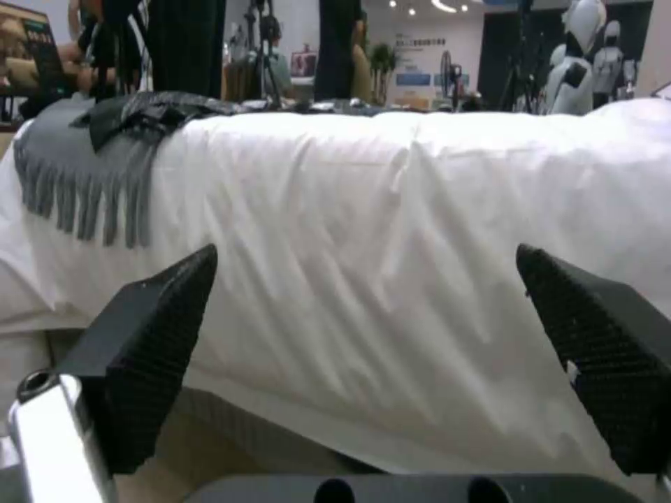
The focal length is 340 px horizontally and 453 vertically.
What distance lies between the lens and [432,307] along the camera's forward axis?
0.34 m

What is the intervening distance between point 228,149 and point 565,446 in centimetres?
45.6

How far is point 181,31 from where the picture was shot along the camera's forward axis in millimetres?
1185

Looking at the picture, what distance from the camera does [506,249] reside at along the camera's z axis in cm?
30.3

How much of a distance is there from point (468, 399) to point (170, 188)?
46.1 cm

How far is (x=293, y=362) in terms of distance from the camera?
0.43m

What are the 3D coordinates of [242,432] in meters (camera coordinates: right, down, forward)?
(-0.201, 0.298, 0.733)

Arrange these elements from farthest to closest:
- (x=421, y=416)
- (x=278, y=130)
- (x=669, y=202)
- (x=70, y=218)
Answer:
(x=70, y=218)
(x=278, y=130)
(x=421, y=416)
(x=669, y=202)

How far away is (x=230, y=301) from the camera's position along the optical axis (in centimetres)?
46.9

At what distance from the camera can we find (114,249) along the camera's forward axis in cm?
58.1

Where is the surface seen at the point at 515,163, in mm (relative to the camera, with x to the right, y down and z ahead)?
(165, -60, 310)

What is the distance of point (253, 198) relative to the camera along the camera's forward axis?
0.44m

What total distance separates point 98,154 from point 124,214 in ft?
0.37

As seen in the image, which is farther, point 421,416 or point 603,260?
point 421,416

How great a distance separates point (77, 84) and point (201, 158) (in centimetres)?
202.0

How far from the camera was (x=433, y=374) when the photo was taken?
13.54 inches

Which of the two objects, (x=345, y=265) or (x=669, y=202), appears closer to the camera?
(x=669, y=202)

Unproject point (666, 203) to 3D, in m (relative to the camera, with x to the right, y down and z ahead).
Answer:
(0.255, -0.027, 0.258)

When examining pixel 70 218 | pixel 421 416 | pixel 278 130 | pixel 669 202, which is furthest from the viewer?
pixel 70 218

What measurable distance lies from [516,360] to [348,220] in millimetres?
195

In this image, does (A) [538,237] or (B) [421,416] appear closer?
(A) [538,237]

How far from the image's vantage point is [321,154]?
400 mm

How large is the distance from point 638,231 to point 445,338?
16.6 centimetres
